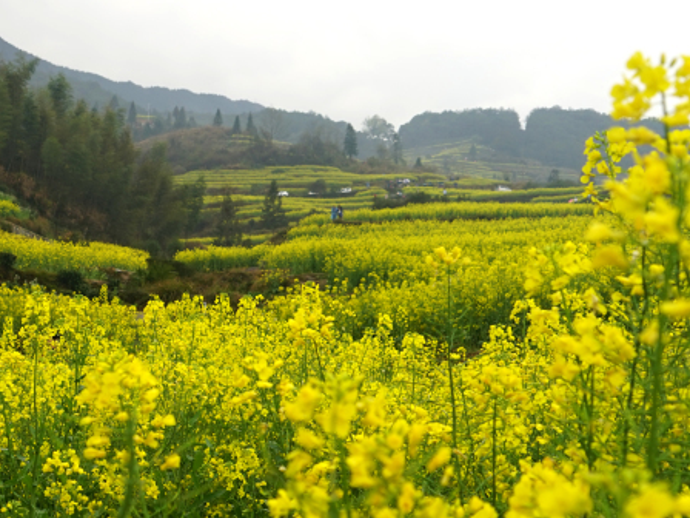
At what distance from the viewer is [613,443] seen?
2290mm

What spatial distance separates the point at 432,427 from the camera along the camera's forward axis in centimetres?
253

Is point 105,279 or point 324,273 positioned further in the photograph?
point 324,273

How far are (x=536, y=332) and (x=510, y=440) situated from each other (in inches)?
36.9

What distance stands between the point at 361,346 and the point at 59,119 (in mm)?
41879

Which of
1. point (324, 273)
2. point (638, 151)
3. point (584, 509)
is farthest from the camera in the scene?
point (324, 273)

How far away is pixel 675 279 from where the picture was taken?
1644 millimetres

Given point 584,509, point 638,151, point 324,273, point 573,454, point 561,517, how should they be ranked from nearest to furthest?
1. point 584,509
2. point 561,517
3. point 638,151
4. point 573,454
5. point 324,273

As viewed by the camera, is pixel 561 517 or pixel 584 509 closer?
pixel 584 509

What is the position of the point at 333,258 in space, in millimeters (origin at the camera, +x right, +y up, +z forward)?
(-552, -34, 20044)

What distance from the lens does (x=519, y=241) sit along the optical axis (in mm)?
23441

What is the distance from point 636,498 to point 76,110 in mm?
48265

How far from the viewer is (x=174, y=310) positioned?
9.41m

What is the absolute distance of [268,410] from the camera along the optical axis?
3.85 meters

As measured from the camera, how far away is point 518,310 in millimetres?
3478

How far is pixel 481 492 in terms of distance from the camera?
9.42 ft

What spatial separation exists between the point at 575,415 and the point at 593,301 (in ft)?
2.64

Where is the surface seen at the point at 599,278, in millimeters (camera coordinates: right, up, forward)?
(1152, -108, 3326)

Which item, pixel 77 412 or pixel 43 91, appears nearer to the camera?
pixel 77 412

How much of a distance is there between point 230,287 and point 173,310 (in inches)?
294

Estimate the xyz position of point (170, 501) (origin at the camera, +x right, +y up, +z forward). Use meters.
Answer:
(-0.82, -1.13, 2.80)

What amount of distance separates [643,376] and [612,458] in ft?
1.94

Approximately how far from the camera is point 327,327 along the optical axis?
386 centimetres
